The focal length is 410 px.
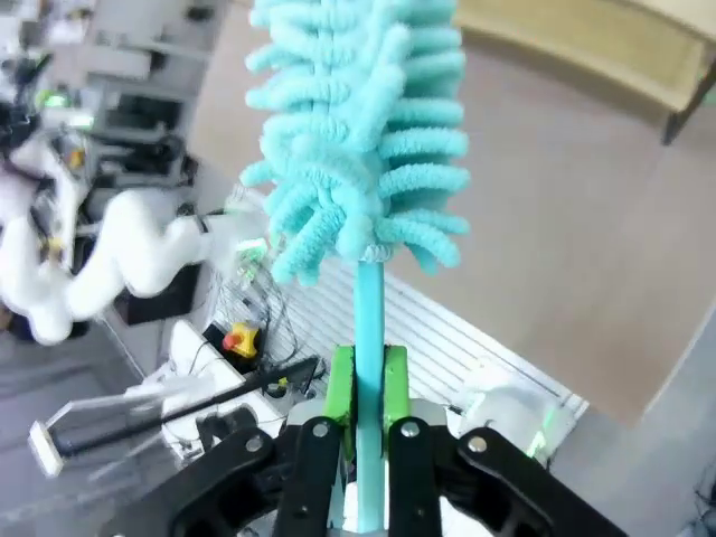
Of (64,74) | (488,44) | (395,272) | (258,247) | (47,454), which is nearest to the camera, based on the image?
(47,454)

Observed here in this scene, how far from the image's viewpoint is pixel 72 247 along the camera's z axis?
74.72 inches

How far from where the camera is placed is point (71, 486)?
2.053 meters

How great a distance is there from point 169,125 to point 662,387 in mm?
2584

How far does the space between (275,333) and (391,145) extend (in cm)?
102.4

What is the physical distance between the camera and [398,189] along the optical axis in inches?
4.22

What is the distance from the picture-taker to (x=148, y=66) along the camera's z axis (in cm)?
250.4

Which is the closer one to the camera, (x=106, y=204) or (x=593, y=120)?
(x=593, y=120)

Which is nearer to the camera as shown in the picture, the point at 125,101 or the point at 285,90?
the point at 285,90

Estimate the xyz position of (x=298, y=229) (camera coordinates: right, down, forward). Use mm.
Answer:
(-18, -14, 123)

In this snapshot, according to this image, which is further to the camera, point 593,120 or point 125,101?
point 125,101

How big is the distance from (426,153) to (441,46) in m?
0.033

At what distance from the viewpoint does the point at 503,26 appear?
0.391m

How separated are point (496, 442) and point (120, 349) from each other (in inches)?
169.03

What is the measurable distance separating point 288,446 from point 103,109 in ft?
7.474

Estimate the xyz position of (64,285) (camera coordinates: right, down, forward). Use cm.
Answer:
(-74.0, 2.4, 83.3)

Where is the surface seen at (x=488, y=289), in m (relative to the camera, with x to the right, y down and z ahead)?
(0.206, 0.020, 0.615)

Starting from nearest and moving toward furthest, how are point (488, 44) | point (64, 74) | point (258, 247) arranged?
point (488, 44)
point (258, 247)
point (64, 74)

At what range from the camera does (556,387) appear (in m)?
0.693

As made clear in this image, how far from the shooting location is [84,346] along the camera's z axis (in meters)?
3.361

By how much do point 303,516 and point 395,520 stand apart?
0.064 ft

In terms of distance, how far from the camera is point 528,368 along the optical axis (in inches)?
28.47

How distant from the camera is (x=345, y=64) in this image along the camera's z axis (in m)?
0.101
